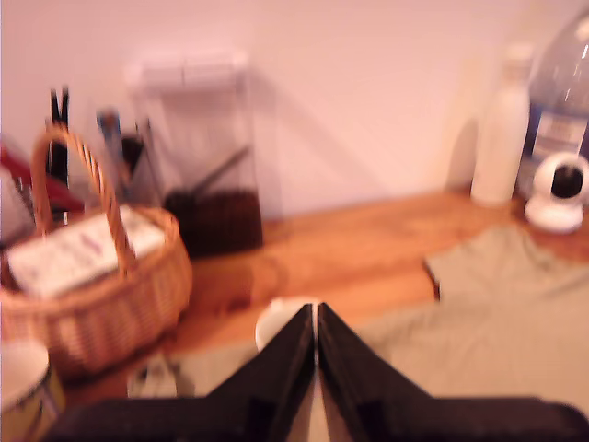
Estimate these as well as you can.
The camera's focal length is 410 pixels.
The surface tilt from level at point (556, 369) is 0°.
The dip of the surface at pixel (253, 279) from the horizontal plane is 0°.
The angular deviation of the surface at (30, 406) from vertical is 5°.
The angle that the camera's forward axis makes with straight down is 59°.
